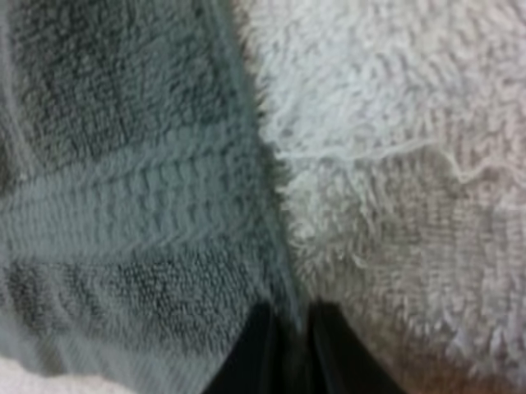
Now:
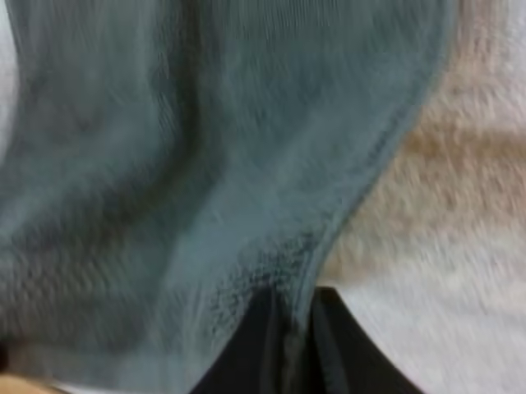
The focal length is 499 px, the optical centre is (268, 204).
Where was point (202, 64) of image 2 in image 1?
[38, 314]
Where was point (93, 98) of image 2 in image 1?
out of view
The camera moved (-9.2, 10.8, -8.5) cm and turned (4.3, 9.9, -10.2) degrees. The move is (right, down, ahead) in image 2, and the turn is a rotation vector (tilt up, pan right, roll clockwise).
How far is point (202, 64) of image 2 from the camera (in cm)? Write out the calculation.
Same point in image 1: (38, 314)
Lens distortion: small
Without the rotation = (38, 314) rotated by (-4.3, -9.9, 10.2) degrees = (-104, 312)
Parallax in x = -104 − 202 = -306 px
Pixels from centre = -104 − 268 = -372 px
Depth = (focal length × move right − pixels from centre × move ahead) / parallax = (499 × (-9.2) − (-372) × (-8.5)) / (-306) = (-4590.8 − 3162) / (-306) = -7752.8 / (-306) = 25.3 cm
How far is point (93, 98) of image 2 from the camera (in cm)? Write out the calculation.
Same point in image 1: out of view, so can't triangulate
Depth by eye ≈ 29.5 cm
